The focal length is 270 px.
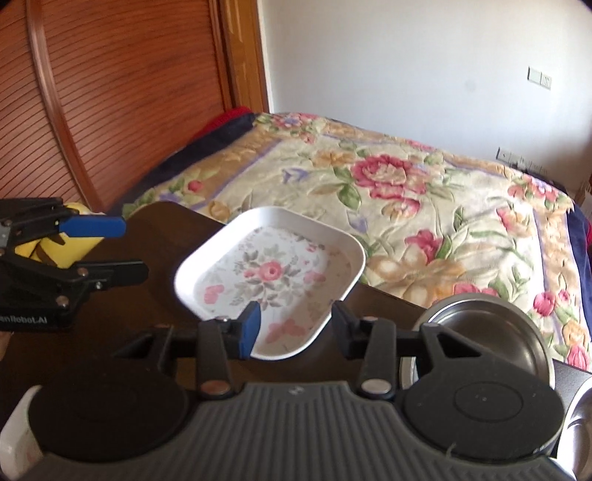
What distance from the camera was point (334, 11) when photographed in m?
1.291

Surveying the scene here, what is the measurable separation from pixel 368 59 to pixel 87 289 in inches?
74.83

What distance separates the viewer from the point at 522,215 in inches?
26.97

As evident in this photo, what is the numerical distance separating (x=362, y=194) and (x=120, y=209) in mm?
733

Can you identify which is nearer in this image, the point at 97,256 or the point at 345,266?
the point at 345,266

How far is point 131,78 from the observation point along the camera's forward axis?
0.649 meters

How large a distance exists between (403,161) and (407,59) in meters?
0.989

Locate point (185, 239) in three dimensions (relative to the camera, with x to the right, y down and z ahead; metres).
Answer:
(-0.135, -0.008, 0.317)

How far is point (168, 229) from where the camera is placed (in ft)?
1.096

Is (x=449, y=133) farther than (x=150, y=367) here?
Yes

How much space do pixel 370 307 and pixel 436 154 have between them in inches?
38.93

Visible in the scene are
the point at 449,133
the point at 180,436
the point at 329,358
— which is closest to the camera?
the point at 180,436

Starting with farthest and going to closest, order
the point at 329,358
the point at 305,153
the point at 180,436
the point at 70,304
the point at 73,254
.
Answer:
the point at 305,153 → the point at 73,254 → the point at 329,358 → the point at 70,304 → the point at 180,436

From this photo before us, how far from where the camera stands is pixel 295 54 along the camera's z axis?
64.34 inches

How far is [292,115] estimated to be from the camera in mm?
1191

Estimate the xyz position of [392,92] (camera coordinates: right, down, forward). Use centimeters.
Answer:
(62.5, -100.6, 152.7)

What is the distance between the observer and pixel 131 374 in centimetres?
5.5

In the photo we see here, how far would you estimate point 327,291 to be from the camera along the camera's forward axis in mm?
247

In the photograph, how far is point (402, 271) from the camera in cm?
60.1

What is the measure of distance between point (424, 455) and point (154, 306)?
0.894ft

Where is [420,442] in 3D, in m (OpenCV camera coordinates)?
(0.023, 0.037, 0.038)

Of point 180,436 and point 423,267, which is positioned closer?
point 180,436

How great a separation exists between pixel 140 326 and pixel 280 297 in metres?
0.143
